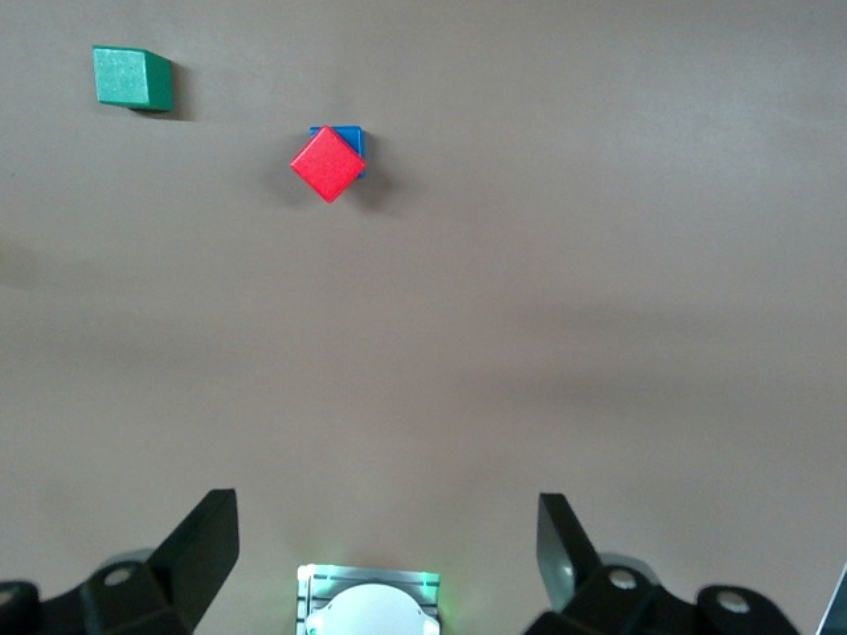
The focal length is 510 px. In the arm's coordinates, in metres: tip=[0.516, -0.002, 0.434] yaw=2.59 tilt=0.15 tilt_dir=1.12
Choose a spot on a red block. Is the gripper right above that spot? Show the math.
Red block: at (327, 164)
Going straight down, the gripper lands at: (407, 273)
Error right in the picture ≈ -0.069 m
Error up in the picture ≈ 0.117 m
Picture right, in the arm's axes = (cos(yaw), sin(yaw)) = (cos(2.59), sin(2.59)) = (-0.852, 0.524)
Picture up, in the arm's axes = (-sin(yaw), cos(yaw)) = (-0.524, -0.852)
Move = error right · picture right + error up · picture up = -0.069 · (-0.852, 0.524) + 0.117 · (-0.524, -0.852) = (-0.003, -0.136) m
Goal = tip + move = (0.516, -0.002) + (-0.003, -0.136) = (0.513, -0.138) m
Length of the move = √((-0.003)² + (-0.136)²) = 0.136 m
Lined up (within 0.02 m)? 0.136 ≥ 0.02, so no
